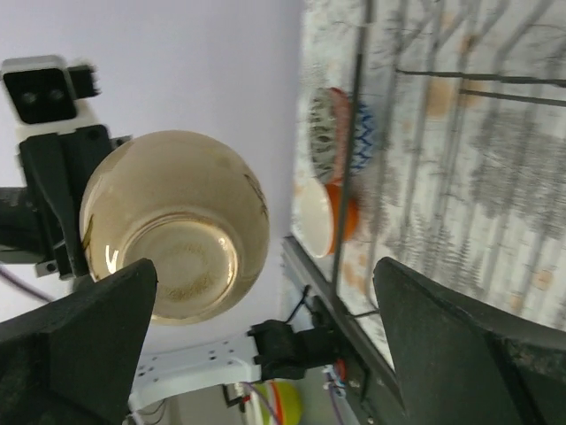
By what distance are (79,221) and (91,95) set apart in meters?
0.114

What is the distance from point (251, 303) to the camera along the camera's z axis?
3.137 ft

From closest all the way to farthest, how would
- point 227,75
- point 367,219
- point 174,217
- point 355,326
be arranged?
1. point 174,217
2. point 367,219
3. point 355,326
4. point 227,75

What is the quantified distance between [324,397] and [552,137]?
2.093 feet

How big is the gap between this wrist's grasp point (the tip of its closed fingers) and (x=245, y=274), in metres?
0.052

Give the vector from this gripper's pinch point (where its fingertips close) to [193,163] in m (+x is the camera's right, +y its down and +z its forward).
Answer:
(-0.038, -0.045, 0.041)

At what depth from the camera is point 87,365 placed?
0.090 meters

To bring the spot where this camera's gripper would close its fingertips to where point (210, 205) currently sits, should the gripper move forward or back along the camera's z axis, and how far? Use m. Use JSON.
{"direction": "forward", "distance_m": 0.035}

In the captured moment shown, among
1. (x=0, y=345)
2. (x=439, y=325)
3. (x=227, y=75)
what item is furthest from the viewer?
(x=227, y=75)

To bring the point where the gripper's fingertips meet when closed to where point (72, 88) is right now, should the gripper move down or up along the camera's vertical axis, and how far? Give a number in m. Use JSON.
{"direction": "up", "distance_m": 0.111}

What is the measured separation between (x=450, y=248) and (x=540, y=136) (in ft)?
0.444

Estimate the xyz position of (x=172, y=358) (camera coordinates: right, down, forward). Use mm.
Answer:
(-168, 220, 567)

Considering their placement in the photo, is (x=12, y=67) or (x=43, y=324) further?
(x=12, y=67)

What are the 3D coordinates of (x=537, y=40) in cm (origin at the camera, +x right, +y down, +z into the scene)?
(18.1, -12.2, 27.8)

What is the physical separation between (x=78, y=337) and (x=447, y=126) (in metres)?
0.367

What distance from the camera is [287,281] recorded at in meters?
0.900

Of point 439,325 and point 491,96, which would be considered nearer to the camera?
point 439,325

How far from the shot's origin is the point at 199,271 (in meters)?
0.185

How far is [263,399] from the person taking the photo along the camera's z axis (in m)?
0.847

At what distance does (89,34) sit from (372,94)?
479 millimetres

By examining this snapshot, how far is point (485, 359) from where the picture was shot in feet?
0.244

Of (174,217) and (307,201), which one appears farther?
(307,201)

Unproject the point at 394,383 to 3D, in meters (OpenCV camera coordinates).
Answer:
(0.147, 0.225, 0.505)

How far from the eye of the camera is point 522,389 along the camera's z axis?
64mm

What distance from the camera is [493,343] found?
2.83 inches

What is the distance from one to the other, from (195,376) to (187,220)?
0.451 metres

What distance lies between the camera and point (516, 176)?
0.304m
